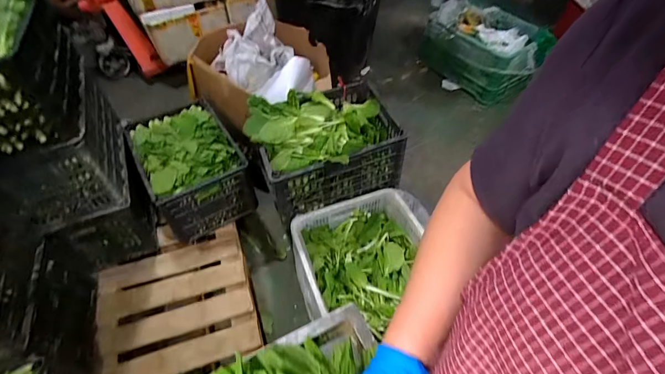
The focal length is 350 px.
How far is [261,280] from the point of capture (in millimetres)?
1359

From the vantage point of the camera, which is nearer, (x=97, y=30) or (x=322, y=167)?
(x=322, y=167)

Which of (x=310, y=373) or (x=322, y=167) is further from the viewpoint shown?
(x=322, y=167)

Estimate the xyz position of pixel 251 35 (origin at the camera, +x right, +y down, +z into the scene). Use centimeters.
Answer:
(-39.6, -73.8, 172.6)

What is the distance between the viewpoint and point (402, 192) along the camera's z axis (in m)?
1.262

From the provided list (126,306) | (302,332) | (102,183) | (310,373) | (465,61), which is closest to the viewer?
(310,373)

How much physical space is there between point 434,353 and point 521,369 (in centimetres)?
13.9

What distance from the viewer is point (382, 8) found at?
6.447 ft

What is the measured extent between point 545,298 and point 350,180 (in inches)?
40.04

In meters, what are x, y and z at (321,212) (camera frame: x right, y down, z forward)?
(-0.038, 0.090, 1.243)

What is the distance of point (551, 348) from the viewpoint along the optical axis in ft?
0.616

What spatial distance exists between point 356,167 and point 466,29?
1.395 m

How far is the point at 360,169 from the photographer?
1180 mm

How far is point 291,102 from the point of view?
122.6 cm

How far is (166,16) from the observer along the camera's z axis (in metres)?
2.021

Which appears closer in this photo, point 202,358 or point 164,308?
point 202,358

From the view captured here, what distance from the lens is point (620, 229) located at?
0.567ft

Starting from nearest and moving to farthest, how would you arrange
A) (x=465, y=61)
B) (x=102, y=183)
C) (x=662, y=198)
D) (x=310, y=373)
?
(x=662, y=198), (x=310, y=373), (x=102, y=183), (x=465, y=61)

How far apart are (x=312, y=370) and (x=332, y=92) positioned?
99.9 centimetres

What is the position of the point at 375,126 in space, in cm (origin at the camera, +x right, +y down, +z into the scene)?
(15.9, -22.2, 130.9)

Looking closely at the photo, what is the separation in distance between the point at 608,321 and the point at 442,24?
86.73 inches

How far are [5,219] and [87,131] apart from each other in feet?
1.118

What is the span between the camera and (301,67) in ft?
5.310
